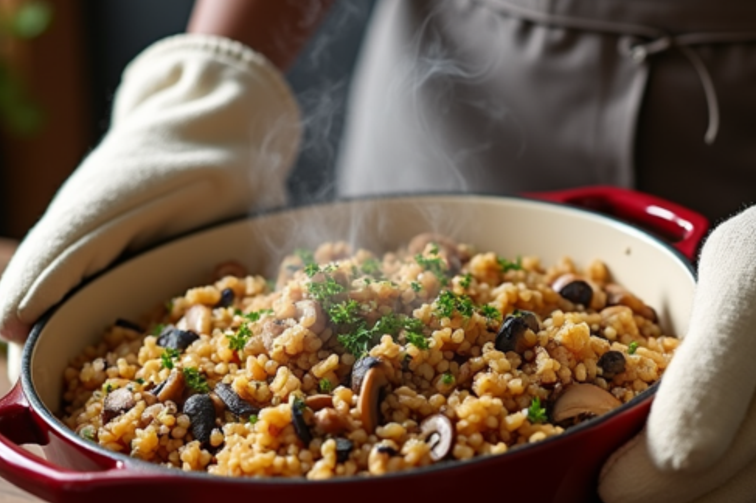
The camera is separated from pixel (514, 382) by 79.7 cm.
From where the picture was taken, the cuff of oven mitt located at (199, 53) is about 100.9 cm away.
From the look of it, the apron tie string is 103.0 cm from the camera.
The z-distance from the camera to pixel (219, 79) is 100.9 cm.
The scene depth at pixel (345, 297) is 85.0 cm.
